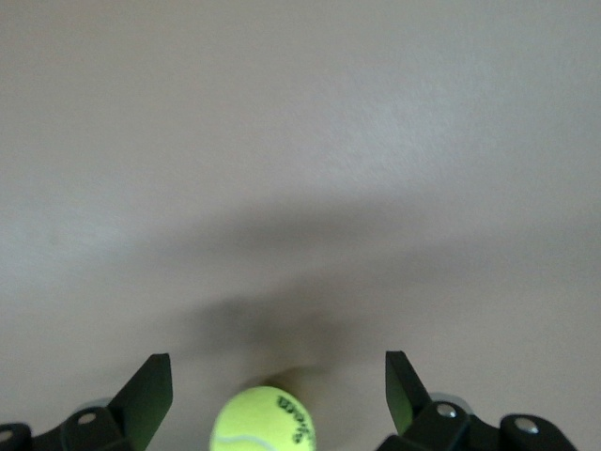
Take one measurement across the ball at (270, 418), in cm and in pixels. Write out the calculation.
Real size ≈ 6.3 cm
Opposite edges: (216, 418), (311, 418)
Apparent size = 311 - 216 = 95 px
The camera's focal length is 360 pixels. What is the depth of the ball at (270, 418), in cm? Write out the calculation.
Depth = focal length · real size / apparent size = 360 · 6.3 / 95 = 23.9 cm
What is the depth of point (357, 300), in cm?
25.4
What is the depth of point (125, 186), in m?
0.26
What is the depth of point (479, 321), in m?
0.25
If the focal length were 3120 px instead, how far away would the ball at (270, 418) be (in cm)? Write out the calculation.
Depth = focal length · real size / apparent size = 3120 · 6.3 / 95 = 206.9 cm
